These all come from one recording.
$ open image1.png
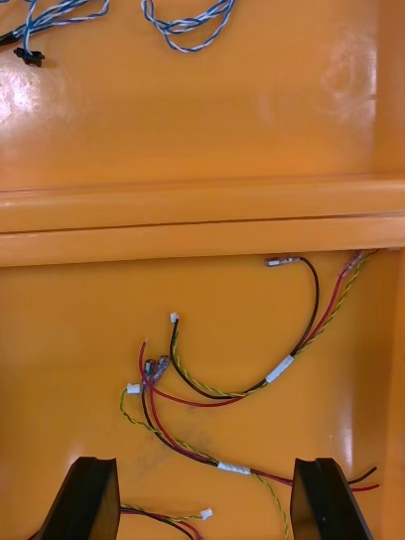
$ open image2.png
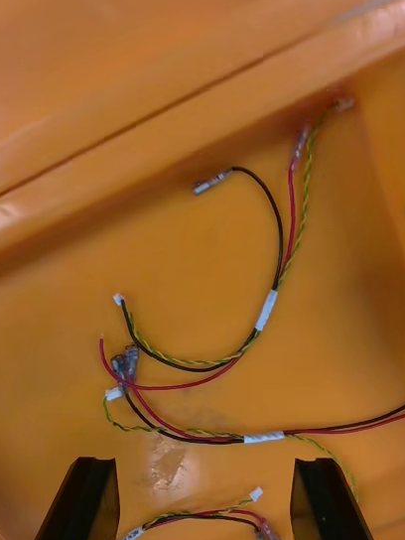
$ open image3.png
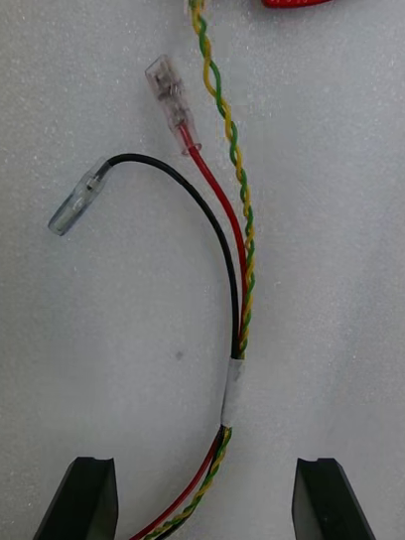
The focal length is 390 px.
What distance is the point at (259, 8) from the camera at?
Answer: around 0.10 m
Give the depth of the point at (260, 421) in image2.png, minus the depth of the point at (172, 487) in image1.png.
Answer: -0.05 m
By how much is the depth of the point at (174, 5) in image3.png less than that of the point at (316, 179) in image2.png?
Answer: 0.10 m
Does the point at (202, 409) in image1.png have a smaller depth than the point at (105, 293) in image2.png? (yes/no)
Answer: no
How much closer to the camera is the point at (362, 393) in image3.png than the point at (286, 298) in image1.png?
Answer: 0.12 m
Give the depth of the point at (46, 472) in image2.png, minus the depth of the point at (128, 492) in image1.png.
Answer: -0.04 m
